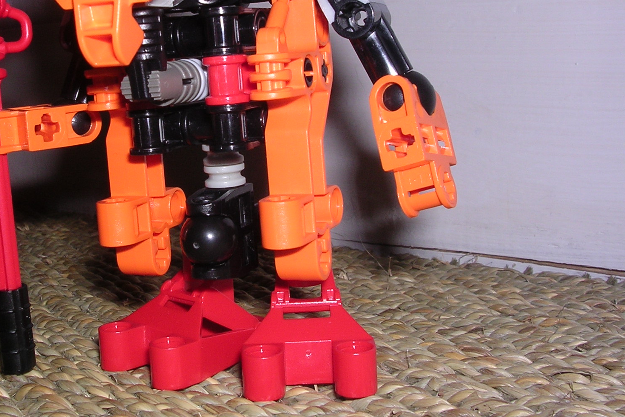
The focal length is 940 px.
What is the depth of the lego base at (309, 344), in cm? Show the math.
Opposite edges: (242, 350), (375, 349)
True size ≈ 2.5 cm
Size in pixels = √((375 − 242)² + (350 − 349)²) = 133 px
Depth = focal length × true size ÷ size in pixels = 940 × 2.5 ÷ 133 = 17.7 cm
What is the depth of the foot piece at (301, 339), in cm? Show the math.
Opposite edges: (242, 348), (375, 347)
True size ≈ 2.5 cm
Size in pixels = √((375 − 242)² + (348 − 347)²) = 133 px
Depth = focal length × true size ÷ size in pixels = 940 × 2.5 ÷ 133 = 17.7 cm
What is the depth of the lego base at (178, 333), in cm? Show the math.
Opposite edges: (113, 370), (231, 279)
True size ≈ 2.9 cm
Size in pixels = √((231 − 113)² + (370 − 279)²) = 149 px
Depth = focal length × true size ÷ size in pixels = 940 × 2.9 ÷ 149 = 18.3 cm
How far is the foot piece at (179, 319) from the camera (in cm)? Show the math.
Opposite edges: (106, 370), (231, 279)
True size ≈ 3.0 cm
Size in pixels = √((231 − 106)² + (370 − 279)²) = 155 px
Depth = focal length × true size ÷ size in pixels = 940 × 3.0 ÷ 155 = 18.2 cm
